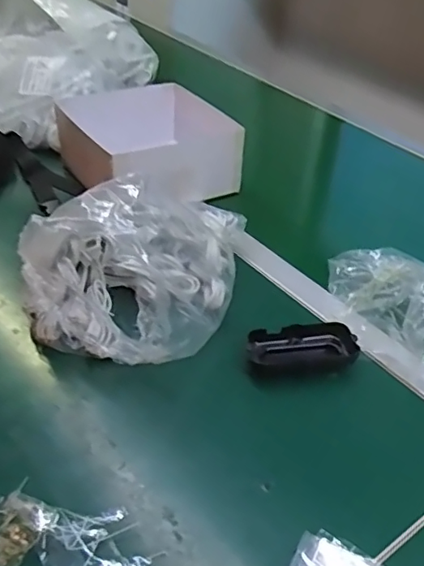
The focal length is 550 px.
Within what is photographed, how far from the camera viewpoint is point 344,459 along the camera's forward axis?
51.4 centimetres

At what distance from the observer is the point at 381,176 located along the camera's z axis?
2.233 metres

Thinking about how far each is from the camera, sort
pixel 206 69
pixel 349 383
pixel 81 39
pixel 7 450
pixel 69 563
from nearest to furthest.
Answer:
1. pixel 69 563
2. pixel 7 450
3. pixel 349 383
4. pixel 81 39
5. pixel 206 69

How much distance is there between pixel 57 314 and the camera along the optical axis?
1.852 feet

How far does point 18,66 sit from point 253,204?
4.718ft

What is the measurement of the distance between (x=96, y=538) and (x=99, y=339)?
21.0cm

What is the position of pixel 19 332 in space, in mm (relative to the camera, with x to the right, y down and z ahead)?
(-203, 54, 593)

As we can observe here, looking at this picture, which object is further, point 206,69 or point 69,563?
point 206,69

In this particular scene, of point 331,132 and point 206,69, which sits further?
point 331,132

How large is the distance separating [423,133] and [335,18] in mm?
525

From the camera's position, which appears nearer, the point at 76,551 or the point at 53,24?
the point at 76,551

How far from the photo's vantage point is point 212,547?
1.328 feet

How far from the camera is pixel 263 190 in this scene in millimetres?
2247

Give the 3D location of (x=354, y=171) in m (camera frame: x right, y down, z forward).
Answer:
(0.596, -0.454, 2.348)

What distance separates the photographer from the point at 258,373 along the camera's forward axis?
1.811 feet

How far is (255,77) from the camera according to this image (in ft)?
6.496

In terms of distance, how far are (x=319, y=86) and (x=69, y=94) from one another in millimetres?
1419

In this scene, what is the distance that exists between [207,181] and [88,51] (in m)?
0.554

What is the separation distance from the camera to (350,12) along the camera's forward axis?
2019 millimetres

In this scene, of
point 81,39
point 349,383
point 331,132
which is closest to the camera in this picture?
point 349,383

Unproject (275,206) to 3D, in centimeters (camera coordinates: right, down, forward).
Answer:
(26.2, -30.5, 231.7)

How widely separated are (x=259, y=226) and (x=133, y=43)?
4.117 feet

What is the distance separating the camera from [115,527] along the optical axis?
413 millimetres
